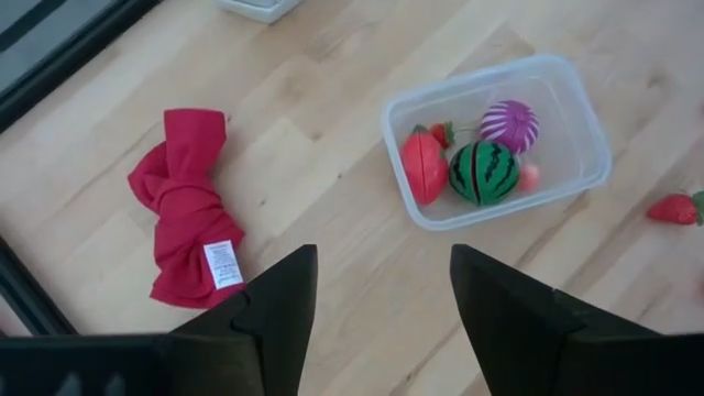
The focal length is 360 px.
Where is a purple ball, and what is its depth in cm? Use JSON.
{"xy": [508, 123], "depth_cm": 33.7}
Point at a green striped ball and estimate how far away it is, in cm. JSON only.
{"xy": [483, 173], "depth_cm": 31.3}
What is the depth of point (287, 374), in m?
0.08
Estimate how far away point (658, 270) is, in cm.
35.4
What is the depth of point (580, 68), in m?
0.39
